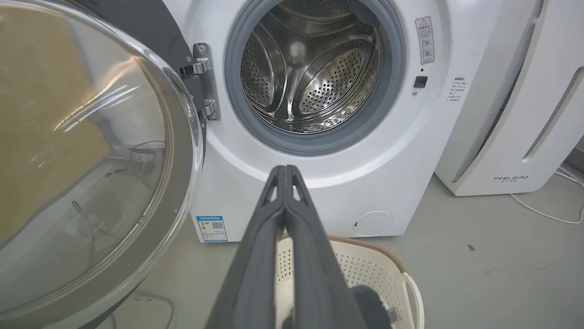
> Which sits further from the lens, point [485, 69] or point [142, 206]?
point [485, 69]
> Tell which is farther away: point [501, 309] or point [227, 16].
point [501, 309]
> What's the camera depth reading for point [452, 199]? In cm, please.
82.5cm
